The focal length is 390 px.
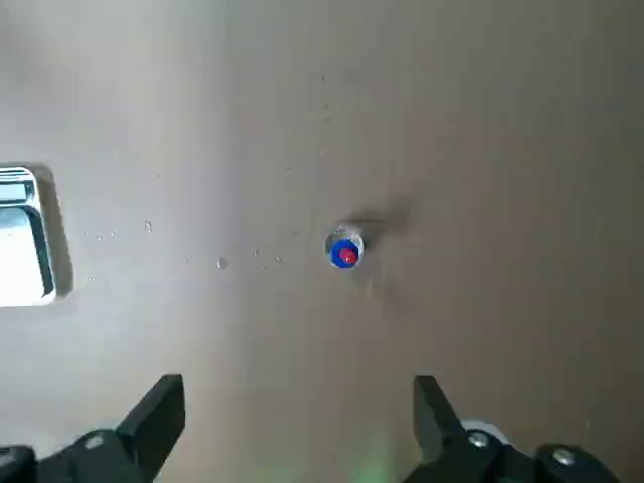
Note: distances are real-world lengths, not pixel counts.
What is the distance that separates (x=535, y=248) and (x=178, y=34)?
60.0cm

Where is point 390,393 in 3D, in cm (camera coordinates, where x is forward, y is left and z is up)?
(63.1, -11.0, -24.5)

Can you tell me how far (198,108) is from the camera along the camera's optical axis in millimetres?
552

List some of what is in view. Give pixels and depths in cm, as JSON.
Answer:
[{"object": "dropper bottle", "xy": [345, 254], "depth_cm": 47.3}]

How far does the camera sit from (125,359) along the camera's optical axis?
62.5 cm

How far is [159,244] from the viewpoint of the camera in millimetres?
588

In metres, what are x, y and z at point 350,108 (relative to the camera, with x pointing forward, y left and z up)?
(0.549, -0.039, 0.191)

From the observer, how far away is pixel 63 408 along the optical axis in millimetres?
642

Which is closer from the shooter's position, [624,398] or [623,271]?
[623,271]

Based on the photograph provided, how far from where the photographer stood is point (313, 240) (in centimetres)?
58.6

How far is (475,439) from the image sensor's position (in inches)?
3.73

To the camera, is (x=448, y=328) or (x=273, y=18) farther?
(x=448, y=328)

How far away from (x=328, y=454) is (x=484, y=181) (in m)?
0.51

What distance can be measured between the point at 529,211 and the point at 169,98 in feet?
1.80

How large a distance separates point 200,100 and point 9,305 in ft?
1.45

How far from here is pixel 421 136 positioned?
0.56 m

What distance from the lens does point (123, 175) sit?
1.870ft

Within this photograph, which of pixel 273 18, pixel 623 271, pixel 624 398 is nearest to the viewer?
pixel 273 18
